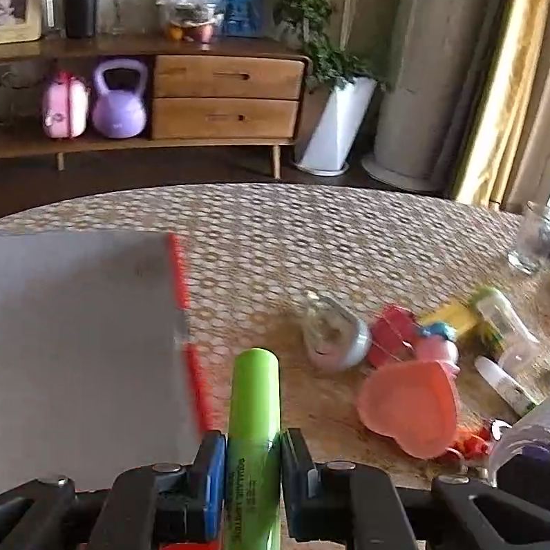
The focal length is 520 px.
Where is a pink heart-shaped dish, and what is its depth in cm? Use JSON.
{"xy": [408, 402], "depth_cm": 35.9}
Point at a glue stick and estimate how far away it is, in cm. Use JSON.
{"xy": [251, 511], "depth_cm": 12.7}
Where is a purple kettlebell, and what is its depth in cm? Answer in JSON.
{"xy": [120, 112], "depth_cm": 154.8}
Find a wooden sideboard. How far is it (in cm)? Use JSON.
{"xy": [228, 90], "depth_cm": 160.1}
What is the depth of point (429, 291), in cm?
53.4
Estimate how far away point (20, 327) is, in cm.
36.8
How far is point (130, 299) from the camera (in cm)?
37.4
